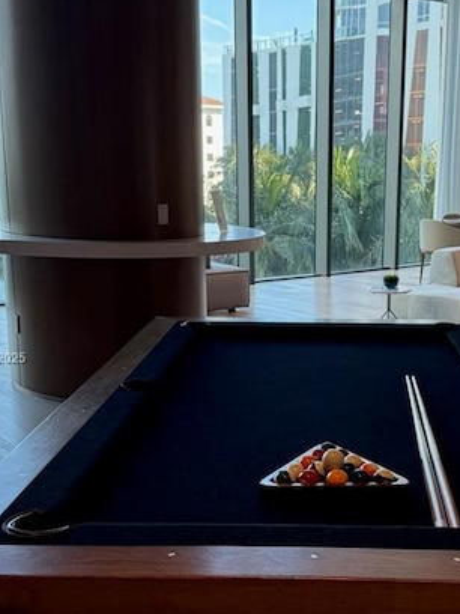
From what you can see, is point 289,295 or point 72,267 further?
point 289,295

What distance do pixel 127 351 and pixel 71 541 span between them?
1404 millimetres

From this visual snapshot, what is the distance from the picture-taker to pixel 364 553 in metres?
1.41

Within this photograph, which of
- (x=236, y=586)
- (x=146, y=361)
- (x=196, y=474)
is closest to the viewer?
(x=236, y=586)

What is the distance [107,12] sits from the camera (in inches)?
192

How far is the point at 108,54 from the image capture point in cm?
491

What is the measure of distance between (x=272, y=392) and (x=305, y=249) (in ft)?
27.3

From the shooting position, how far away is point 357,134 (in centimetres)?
1091

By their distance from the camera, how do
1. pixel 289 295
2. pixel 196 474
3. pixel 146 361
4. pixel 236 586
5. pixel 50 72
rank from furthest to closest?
pixel 289 295
pixel 50 72
pixel 146 361
pixel 196 474
pixel 236 586

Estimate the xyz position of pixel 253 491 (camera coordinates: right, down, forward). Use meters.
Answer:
(0.05, 0.37, 1.75)

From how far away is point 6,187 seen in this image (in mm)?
5348

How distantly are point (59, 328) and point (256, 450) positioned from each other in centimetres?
338

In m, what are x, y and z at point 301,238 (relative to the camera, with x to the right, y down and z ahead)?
(0.88, -0.83, 10.67)

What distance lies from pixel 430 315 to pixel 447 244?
319 cm

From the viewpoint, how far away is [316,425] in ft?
7.14

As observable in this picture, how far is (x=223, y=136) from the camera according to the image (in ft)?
32.4

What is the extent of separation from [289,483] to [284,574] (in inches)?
13.8

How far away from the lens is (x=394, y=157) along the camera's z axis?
11298mm

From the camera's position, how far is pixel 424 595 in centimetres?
131

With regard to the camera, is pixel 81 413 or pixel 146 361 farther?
pixel 146 361

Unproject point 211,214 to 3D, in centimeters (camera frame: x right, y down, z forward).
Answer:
(-20, -103, 995)

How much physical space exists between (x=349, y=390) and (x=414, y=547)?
1099mm

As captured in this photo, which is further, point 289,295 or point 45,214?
point 289,295
